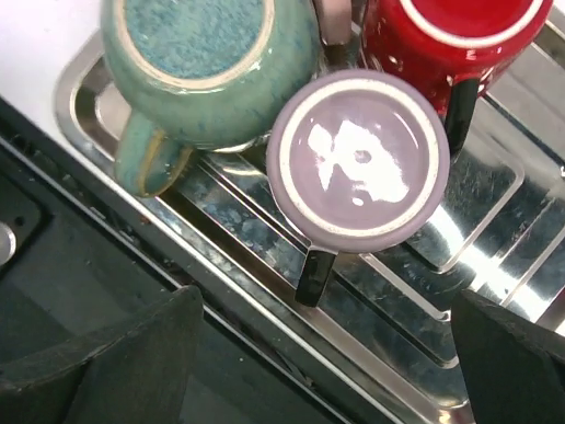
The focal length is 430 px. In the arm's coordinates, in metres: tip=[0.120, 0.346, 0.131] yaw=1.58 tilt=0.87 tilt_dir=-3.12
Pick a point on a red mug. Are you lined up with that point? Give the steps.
Red mug: pixel (448, 37)
Where the gripper would land if it went straight down: (329, 282)
Offset right in the image ≈ 0.052 m
Offset up in the image ≈ 0.110 m
Image right, in the arm's axes = (cos(yaw), sin(yaw)) = (cos(1.58), sin(1.58)) = (-0.009, 1.000)
Image up, in the arm's axes = (-sin(yaw), cos(yaw)) = (-1.000, -0.009)
Move = offset right × image right + offset up × image up = 0.052 × (-0.009, 1.000) + 0.110 × (-1.000, -0.009) = (-0.110, 0.051) m
Goal = tip + move = (0.120, 0.346) + (-0.110, 0.051) = (0.010, 0.397) m
Distance to move = √((-0.110)² + 0.051²) = 0.121 m
Lined up (within 0.02 m)? 0.121 ≥ 0.02, so no
